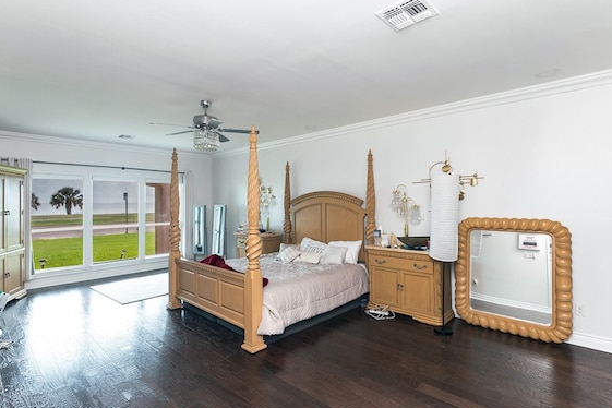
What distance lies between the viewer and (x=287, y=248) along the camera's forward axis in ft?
17.7

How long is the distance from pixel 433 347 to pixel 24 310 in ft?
18.2

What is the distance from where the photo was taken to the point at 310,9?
7.06 feet

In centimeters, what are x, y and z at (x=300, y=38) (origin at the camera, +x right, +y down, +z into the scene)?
(-5, -129, 254)

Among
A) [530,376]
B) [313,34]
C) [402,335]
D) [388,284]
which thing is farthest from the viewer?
[388,284]

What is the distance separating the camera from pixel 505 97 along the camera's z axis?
3.98 m

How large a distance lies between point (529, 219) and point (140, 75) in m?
4.54

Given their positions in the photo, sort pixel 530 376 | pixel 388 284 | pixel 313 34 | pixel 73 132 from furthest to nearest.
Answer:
pixel 73 132 → pixel 388 284 → pixel 530 376 → pixel 313 34

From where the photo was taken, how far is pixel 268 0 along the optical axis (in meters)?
2.04

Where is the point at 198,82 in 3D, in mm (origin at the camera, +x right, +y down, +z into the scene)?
(-1140, -1281, 3397)

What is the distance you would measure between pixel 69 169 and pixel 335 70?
230 inches

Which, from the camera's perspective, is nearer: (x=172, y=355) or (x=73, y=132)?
(x=172, y=355)

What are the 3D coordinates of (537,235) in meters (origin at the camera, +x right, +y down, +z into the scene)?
(2.66, 0.36, 3.88)

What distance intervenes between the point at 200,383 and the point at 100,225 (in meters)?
5.38

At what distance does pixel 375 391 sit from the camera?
2.71 metres

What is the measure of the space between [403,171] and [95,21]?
4.05m

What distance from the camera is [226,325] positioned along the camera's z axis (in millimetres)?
3992

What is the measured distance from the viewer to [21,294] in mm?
5268

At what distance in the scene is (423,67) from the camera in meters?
3.16

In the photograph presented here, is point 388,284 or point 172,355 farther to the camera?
point 388,284

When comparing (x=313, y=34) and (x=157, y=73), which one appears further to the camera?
(x=157, y=73)

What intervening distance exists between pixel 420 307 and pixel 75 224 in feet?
21.6

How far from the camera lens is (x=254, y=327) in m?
3.42
